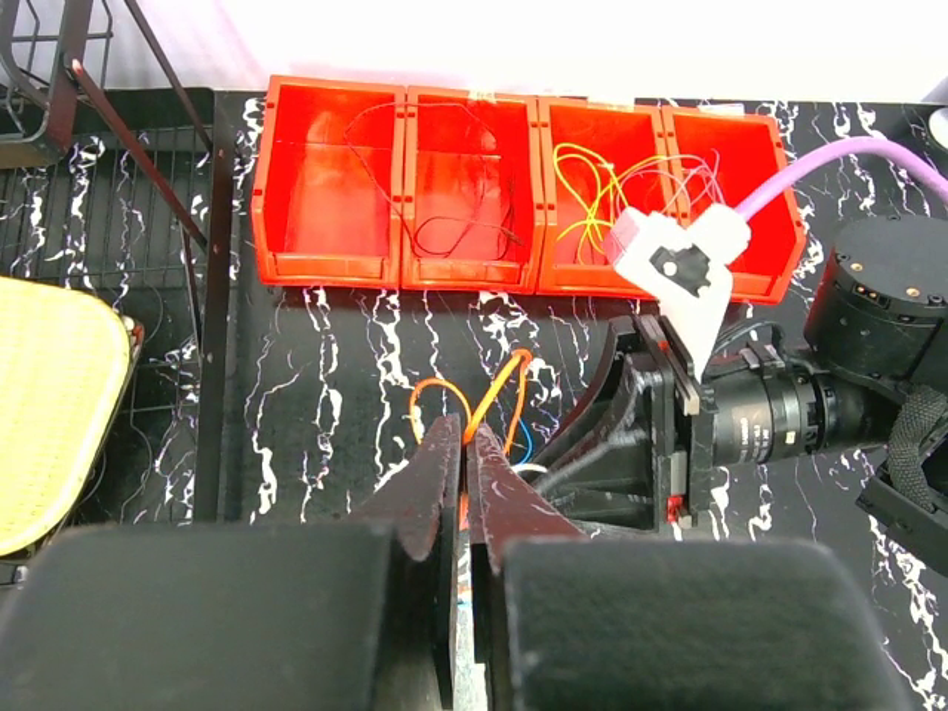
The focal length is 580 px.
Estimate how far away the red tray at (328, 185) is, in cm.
52.5
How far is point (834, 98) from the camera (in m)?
0.688
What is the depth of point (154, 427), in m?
0.469
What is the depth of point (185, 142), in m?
0.557
